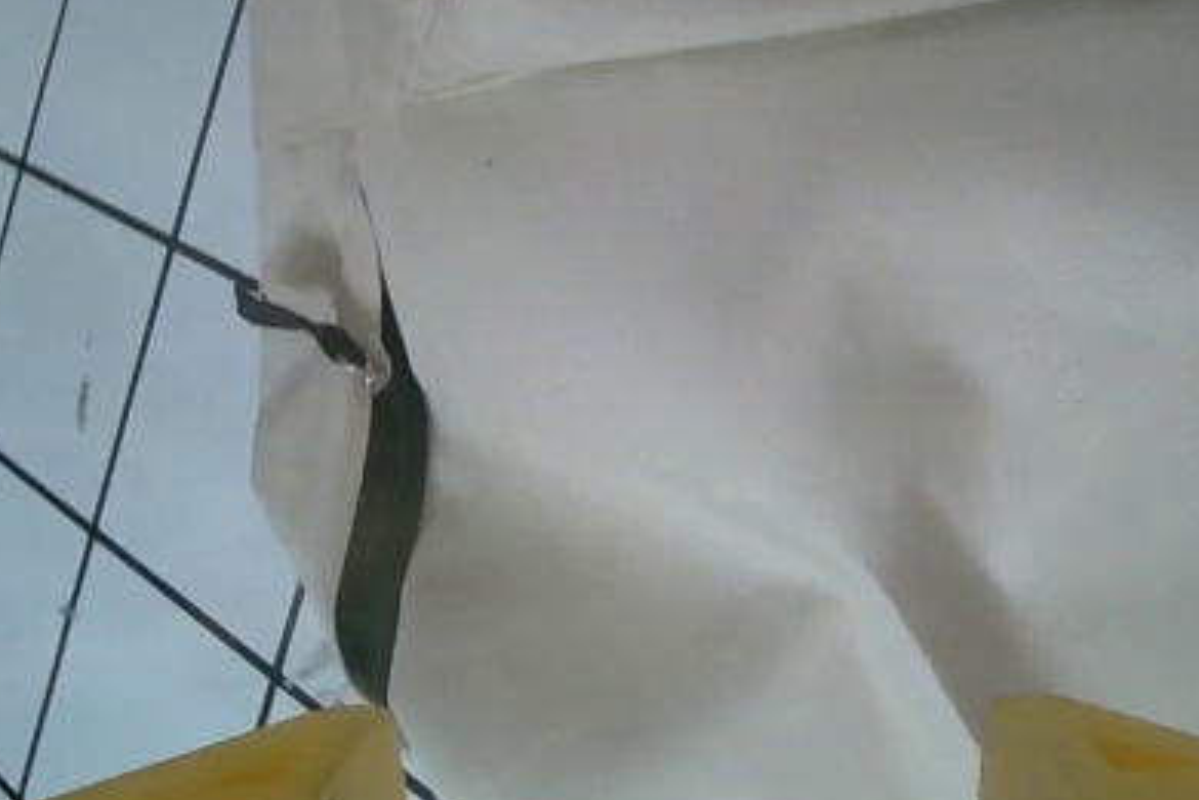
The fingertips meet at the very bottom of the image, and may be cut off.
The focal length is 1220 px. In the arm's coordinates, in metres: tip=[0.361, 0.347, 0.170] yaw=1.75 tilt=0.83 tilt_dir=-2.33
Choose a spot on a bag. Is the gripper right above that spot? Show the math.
Bag: pixel (976, 75)
Spot straight below the gripper: (1062, 647)
Gap right in the image: about -0.004 m
Gap up in the image: about 0.085 m
Image right, in the arm's axes = (cos(yaw), sin(yaw)) = (cos(1.75), sin(1.75)) = (-0.178, 0.984)
Image up, in the arm's axes = (-sin(yaw), cos(yaw)) = (-0.984, -0.178)
Move = gap right * image right + gap up * image up = -0.004 * (-0.178, 0.984) + 0.085 * (-0.984, -0.178) = (-0.083, -0.019) m
Target = tip + move = (0.361, 0.347) + (-0.083, -0.019) = (0.278, 0.328) m
Length of the move = sqrt((-0.083)^2 + (-0.019)^2) = 0.085 m
Lined up (within 0.02 m)? 0.085 >= 0.02, so no
